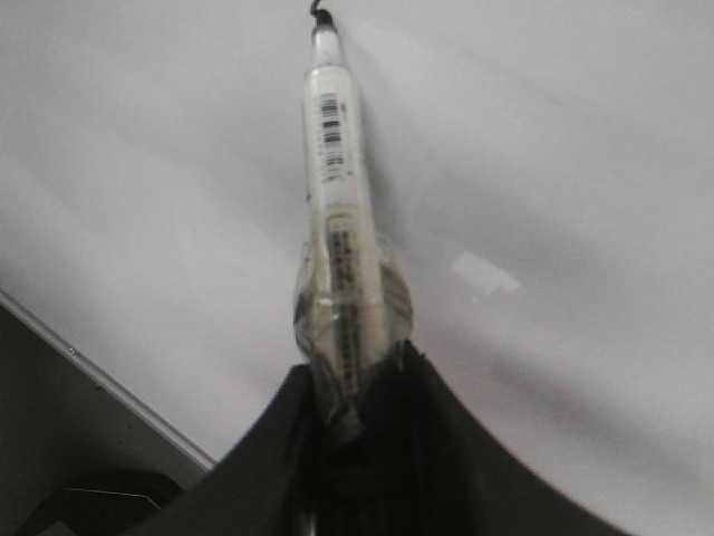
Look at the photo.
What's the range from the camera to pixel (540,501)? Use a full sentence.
In this image, the depth of pixel (540,501) is roughly 67 mm.

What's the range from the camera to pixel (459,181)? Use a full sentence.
In this image, the depth of pixel (459,181) is roughly 159 mm.

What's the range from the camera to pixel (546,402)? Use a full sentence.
In this image, the depth of pixel (546,402) is roughly 182 mm.

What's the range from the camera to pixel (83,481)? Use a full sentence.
In this image, the depth of pixel (83,481) is roughly 936 mm.

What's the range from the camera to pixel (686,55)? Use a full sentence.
In this image, the depth of pixel (686,55) is roughly 116 mm.

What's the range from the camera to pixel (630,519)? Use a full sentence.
In this image, the depth of pixel (630,519) is roughly 188 mm.

